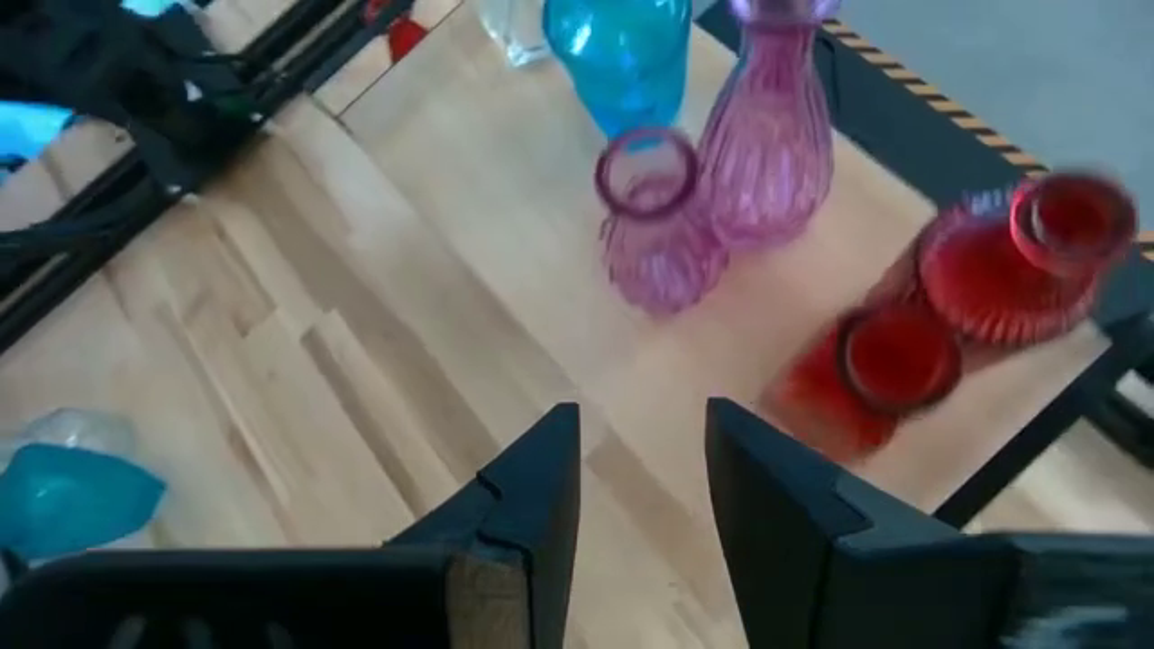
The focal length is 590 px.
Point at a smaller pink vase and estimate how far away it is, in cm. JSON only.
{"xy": [668, 258], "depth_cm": 25.4}
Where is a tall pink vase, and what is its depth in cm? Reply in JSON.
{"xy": [767, 143], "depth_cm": 24.1}
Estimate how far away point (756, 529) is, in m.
0.079
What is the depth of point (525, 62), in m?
0.364
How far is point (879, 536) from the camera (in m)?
0.059
